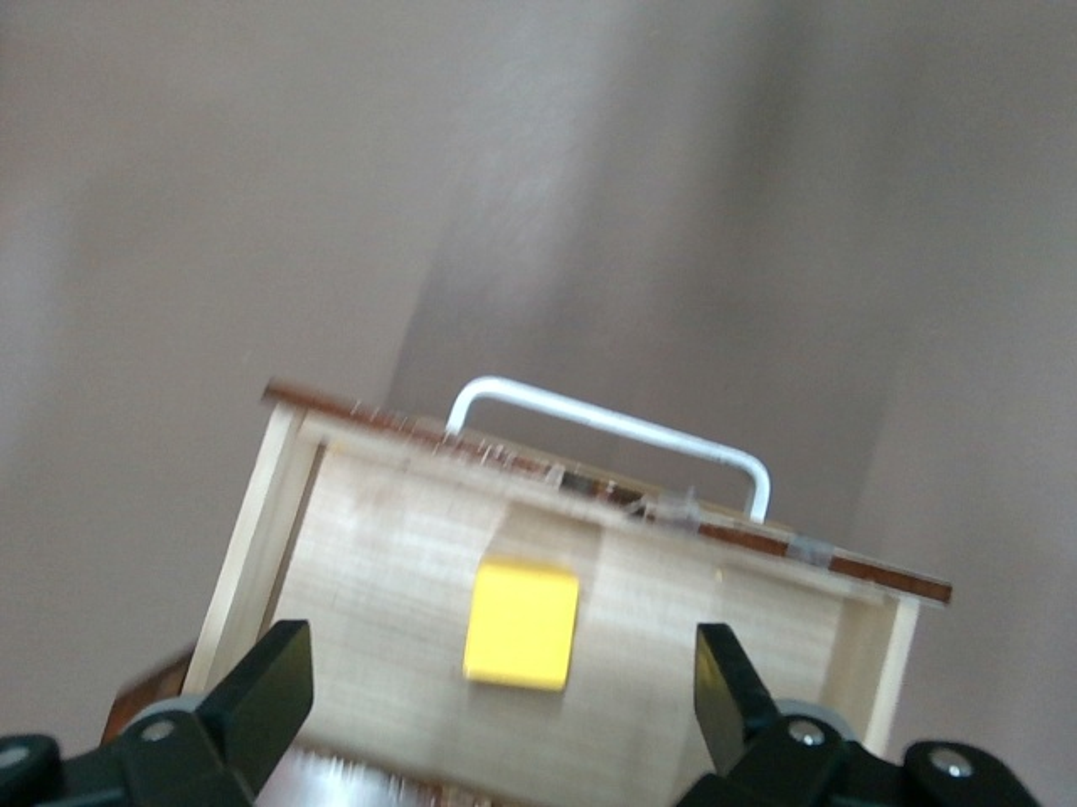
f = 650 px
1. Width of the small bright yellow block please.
About 50 millimetres.
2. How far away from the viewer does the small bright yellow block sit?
Approximately 320 millimetres.
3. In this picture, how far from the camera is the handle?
Close to 353 millimetres.
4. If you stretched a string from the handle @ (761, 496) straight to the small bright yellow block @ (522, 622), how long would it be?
Best guess: 144 millimetres.
